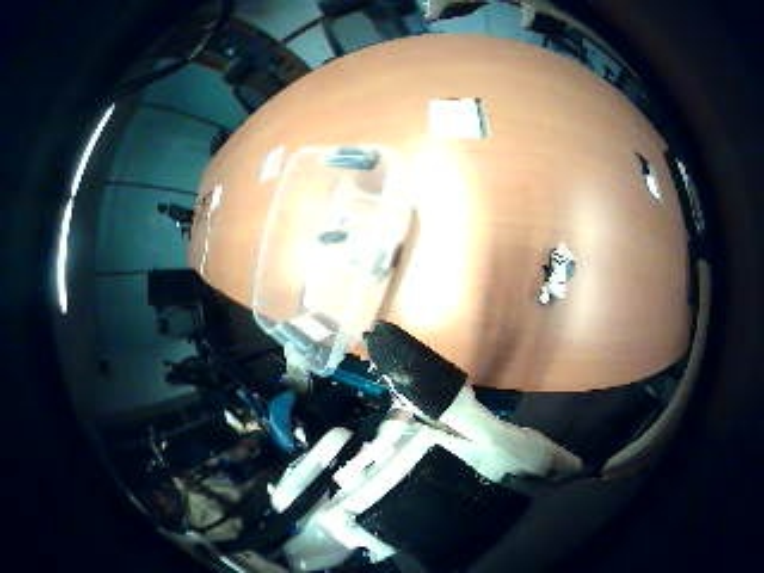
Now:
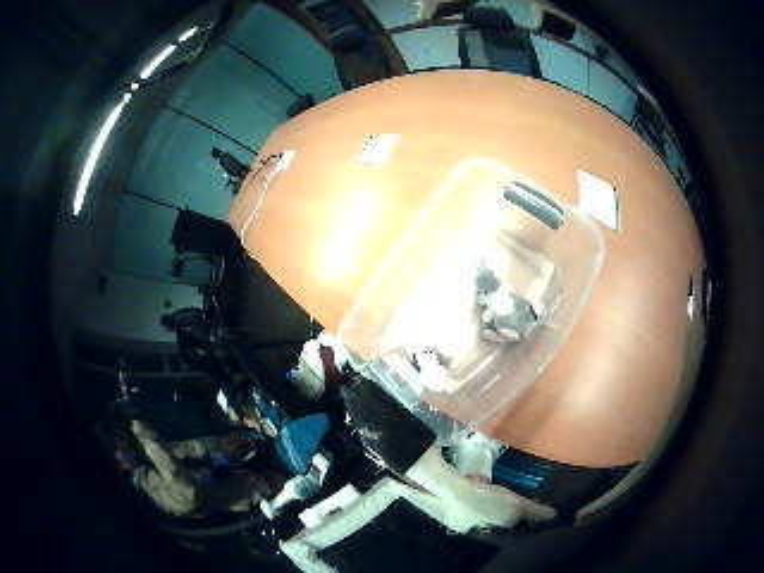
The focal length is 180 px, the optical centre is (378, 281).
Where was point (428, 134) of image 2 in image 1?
[303, 134]
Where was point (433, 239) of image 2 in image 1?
[298, 220]
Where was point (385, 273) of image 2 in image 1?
[263, 257]
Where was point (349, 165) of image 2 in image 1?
[257, 183]
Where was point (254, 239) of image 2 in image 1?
[211, 272]
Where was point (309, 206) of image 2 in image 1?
[238, 228]
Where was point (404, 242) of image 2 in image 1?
[267, 231]
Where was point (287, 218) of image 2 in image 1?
[228, 244]
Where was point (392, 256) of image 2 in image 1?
[263, 244]
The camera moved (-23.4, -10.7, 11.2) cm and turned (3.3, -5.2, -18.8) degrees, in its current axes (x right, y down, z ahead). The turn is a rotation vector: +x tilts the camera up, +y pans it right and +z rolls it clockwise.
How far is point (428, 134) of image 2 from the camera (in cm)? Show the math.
In image 1: (303, 134)
Lens distortion: too large to triangulate
Depth ≈ 53.5 cm
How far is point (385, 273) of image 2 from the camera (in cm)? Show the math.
In image 1: (263, 257)
Lens distortion: too large to triangulate
Depth ≈ 32.4 cm
